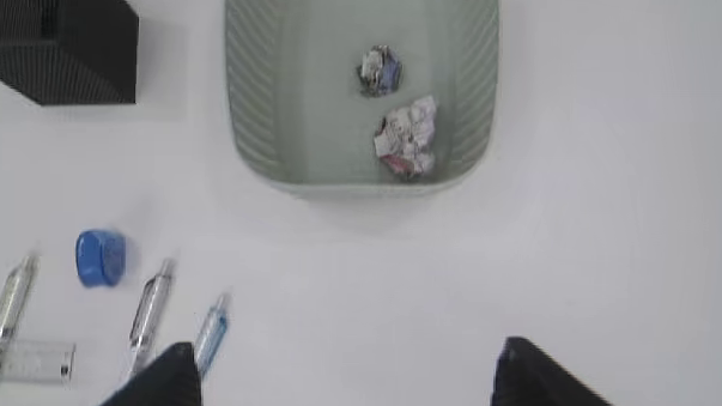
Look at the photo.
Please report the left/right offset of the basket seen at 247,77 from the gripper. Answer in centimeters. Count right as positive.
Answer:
-5.6
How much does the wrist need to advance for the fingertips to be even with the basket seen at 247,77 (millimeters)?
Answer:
285
